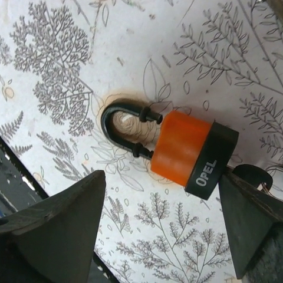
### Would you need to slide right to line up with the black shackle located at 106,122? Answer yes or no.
No.

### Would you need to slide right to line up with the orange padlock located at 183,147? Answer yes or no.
Yes.

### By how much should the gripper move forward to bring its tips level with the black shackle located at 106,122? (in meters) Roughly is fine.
0.04 m from the fingertips.

